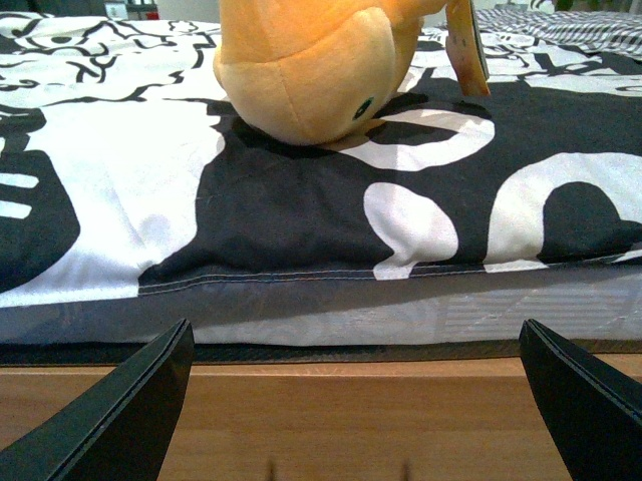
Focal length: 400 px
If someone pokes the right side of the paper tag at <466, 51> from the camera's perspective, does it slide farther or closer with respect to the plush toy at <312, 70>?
Closer

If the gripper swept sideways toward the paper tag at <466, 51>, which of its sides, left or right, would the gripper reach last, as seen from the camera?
Right

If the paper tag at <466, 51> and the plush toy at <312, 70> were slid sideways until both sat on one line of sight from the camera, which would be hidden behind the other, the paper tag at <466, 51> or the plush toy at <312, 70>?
The paper tag

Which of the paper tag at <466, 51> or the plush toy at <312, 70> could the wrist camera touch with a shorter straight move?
The plush toy

